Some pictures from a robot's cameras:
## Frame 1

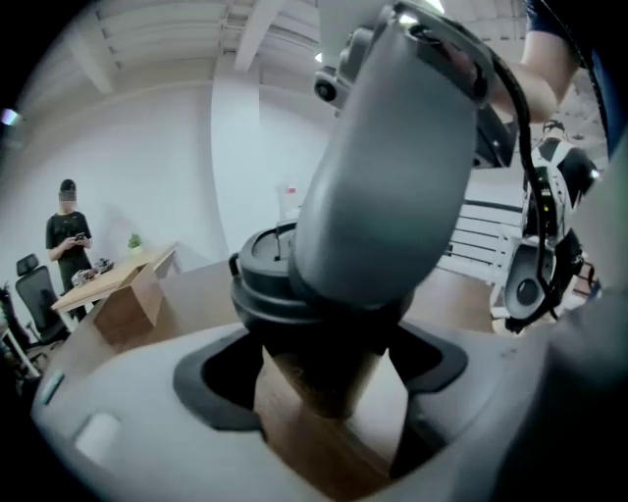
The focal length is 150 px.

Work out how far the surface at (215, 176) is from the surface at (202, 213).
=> 0.45 meters
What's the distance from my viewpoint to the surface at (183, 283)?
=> 0.40 meters
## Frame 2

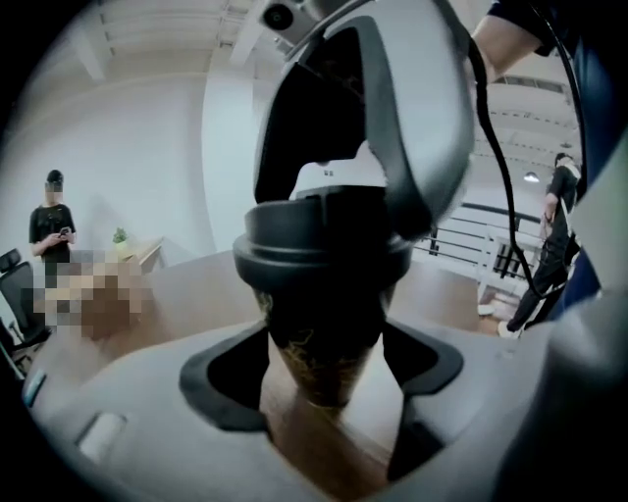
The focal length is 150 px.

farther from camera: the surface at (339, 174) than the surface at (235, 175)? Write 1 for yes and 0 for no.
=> 1
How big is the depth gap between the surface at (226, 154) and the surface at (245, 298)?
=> 0.89 meters
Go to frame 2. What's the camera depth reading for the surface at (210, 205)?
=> 1.24 meters
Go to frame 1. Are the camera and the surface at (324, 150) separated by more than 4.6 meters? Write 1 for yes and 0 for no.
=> 0
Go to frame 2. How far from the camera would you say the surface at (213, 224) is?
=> 1.30 meters
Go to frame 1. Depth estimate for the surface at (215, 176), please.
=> 1.19 meters
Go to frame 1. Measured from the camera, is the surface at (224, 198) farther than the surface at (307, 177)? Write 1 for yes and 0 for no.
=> 0
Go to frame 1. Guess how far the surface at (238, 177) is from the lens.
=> 1.33 meters
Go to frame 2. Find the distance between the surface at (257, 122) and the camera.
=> 1.41 meters
